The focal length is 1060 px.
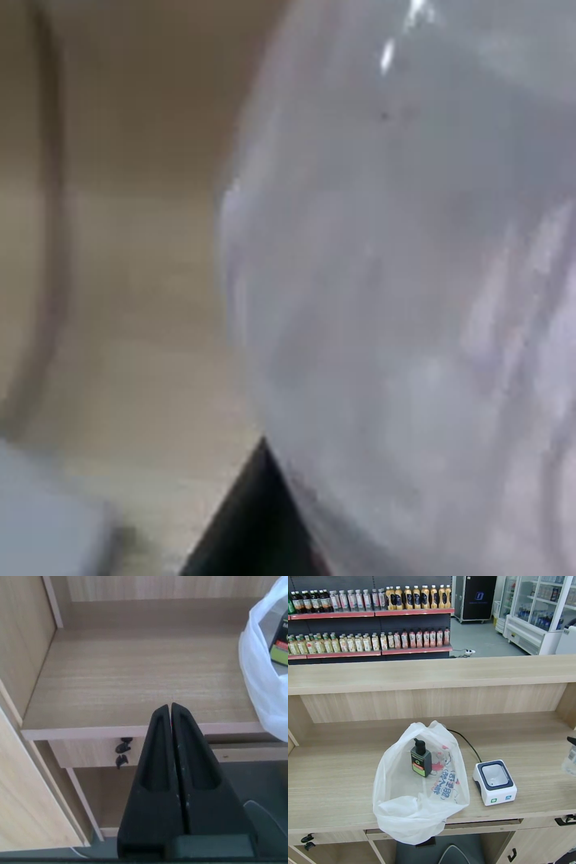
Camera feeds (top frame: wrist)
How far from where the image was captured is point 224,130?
424 millimetres

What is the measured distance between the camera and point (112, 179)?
432 mm

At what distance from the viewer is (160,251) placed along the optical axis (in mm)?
399

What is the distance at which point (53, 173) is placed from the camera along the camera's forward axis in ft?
1.47

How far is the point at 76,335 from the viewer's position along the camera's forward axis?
0.39 meters

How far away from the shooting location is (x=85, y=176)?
43.9 cm

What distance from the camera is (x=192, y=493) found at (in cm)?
33.2

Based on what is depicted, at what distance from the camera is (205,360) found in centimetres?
36.0

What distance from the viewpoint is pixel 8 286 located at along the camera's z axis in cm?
41.9
